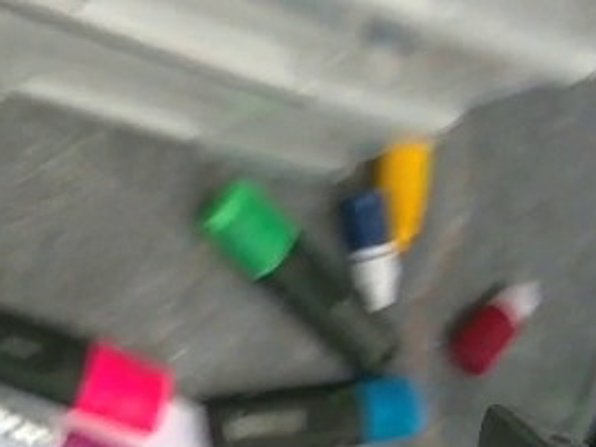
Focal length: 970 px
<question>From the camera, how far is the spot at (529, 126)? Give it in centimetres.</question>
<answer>Roughly 52.4cm.</answer>
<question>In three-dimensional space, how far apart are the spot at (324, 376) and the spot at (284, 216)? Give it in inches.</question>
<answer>Roughly 2.8in.</answer>
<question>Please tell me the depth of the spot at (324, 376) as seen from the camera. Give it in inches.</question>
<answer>Roughly 16.3in.</answer>
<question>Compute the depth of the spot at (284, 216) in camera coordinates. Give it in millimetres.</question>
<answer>Roughly 415mm.</answer>
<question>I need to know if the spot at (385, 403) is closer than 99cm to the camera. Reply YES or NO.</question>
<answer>YES.</answer>
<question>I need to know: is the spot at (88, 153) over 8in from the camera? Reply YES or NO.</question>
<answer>YES.</answer>
